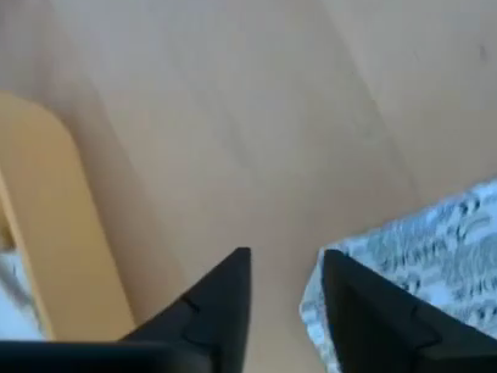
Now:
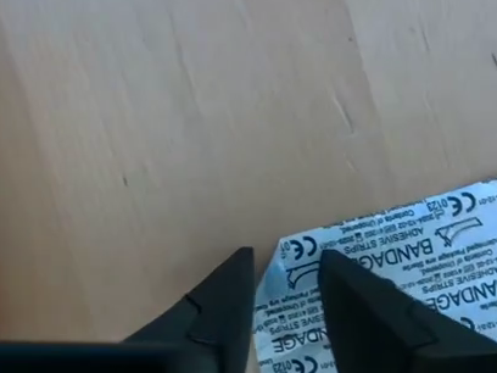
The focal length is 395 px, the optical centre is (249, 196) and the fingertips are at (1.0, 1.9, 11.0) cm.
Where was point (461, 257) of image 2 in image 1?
[475, 251]
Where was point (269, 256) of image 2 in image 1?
[313, 262]
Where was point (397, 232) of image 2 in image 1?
[414, 234]
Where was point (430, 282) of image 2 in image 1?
[451, 275]
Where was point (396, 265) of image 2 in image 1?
[417, 263]
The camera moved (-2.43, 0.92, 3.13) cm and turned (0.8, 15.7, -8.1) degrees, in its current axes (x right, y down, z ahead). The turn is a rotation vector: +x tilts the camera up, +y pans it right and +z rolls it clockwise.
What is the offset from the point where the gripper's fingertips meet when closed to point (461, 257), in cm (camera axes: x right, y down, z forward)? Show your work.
Same point in image 1: (475, 251)
Lens distortion: small
With the camera's turn undone = (475, 251) rotated by (-0.8, -15.7, 8.1) degrees = (340, 272)
Disparity in x = 340 − 461 = -121 px
Pixels from centre = 340 − 249 = 91 px
Depth = (focal length × move right − pixels from centre × move ahead) ÷ disparity = (395 × (-2.43) − 91 × 3.13) ÷ (-121) = (-959.85 − 284.83) ÷ (-121) = -1244.68 ÷ (-121) = 10.3 cm
Right of the camera = (x − centre x) × depth ÷ focal length = (461 − 249) × 10.3 ÷ 395 = 5.5 cm
Down from the camera = (y − centre y) × depth ÷ focal length = (257 − 196) × 10.3 ÷ 395 = 1.6 cm
Offset = (right, down, depth) − fingertips = (5.5, 1.6, 10.3) − (1.0, 1.9, 11.0) = (4.5, -0.3, -0.7) cm
Would closing now pinch that exact spot? maybe
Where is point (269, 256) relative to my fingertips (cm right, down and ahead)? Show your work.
Same point in image 1: (313, 262)
Lens distortion: small
With the camera's turn undone = (313, 262) rotated by (-0.8, -15.7, 8.1) degrees = (194, 268)
Disparity in x = 194 − 269 = -75 px
Pixels from centre = 194 − 249 = -55 px
Depth = (focal length × move right − pixels from centre × move ahead) ÷ disparity = (395 × (-2.43) − (-55) × 3.13) ÷ (-75) = (-959.85 − (-172.15)) ÷ (-75) = -787.7 ÷ (-75) = 10.5 cm
Right of the camera = (x − centre x) × depth ÷ focal length = (269 − 249) × 10.5 ÷ 395 = 0.5 cm
Down from the camera = (y − centre y) × depth ÷ focal length = (256 − 196) × 10.5 ÷ 395 = 1.6 cm
Offset = (right, down, depth) − fingertips = (0.5, 1.6, 10.5) − (1.0, 1.9, 11.0) = (-0.5, -0.3, -0.5) cm
Would closing now pinch that exact spot? yes
